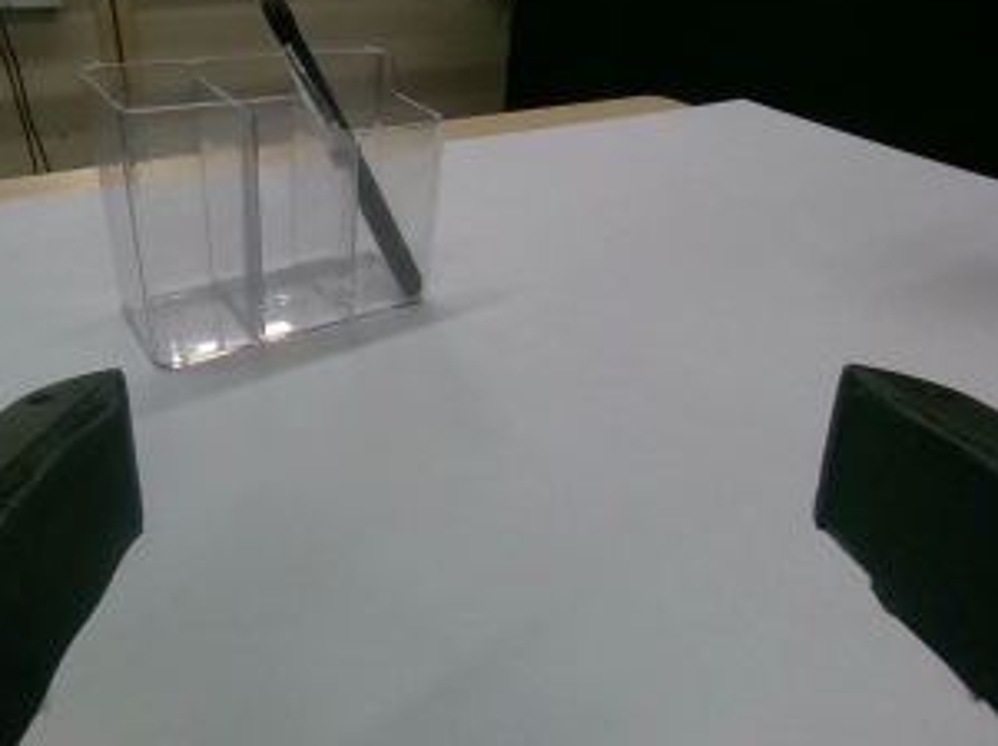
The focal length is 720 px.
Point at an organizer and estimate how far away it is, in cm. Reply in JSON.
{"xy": [240, 180], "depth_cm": 25.3}
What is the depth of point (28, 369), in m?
0.274
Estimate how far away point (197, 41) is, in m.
1.446
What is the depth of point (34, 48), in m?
1.268
